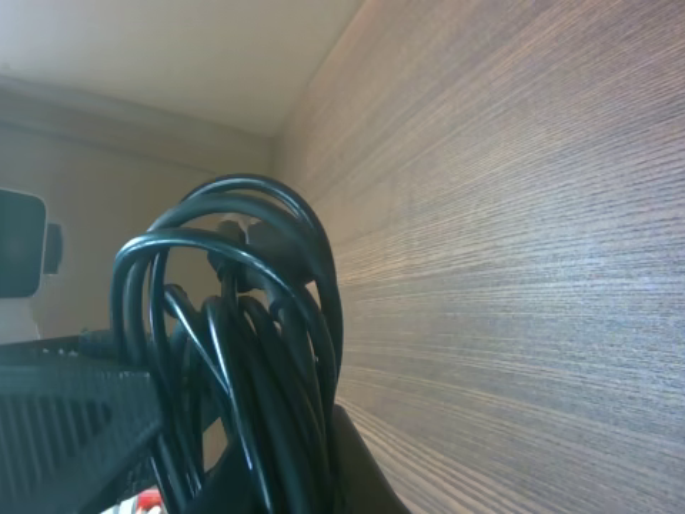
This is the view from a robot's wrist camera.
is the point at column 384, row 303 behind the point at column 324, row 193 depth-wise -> no
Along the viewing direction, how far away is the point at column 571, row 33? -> 26.9 cm
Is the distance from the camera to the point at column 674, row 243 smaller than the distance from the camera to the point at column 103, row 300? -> yes
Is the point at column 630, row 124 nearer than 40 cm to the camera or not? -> yes
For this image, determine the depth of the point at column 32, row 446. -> 11.4 cm
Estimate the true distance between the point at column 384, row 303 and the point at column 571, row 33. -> 24.5 cm
